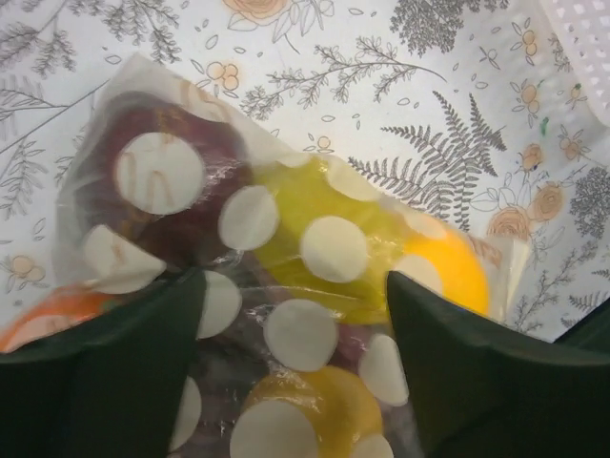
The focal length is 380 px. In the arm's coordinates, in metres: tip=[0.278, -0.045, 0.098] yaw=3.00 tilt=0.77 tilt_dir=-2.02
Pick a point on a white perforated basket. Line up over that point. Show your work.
White perforated basket: at (579, 21)
Spot straight below the gripper: (294, 277)
Error right in the picture ≈ 0.225 m
Error up in the picture ≈ 0.147 m
Picture right, in the arm's axes = (cos(yaw), sin(yaw)) = (cos(3.00), sin(3.00)) = (-0.990, 0.141)
Picture up, in the arm's axes = (-sin(yaw), cos(yaw)) = (-0.141, -0.990)
Move = error right * picture right + error up * picture up = 0.225 * (-0.990, 0.141) + 0.147 * (-0.141, -0.990) = (-0.243, -0.114) m
New position = tip + move = (0.278, -0.045) + (-0.243, -0.114) = (0.035, -0.159) m
Distance to move = sqrt((-0.243)^2 + (-0.114)^2) = 0.268 m
Already lined up (within 0.02 m)? 0.268 >= 0.02, so no
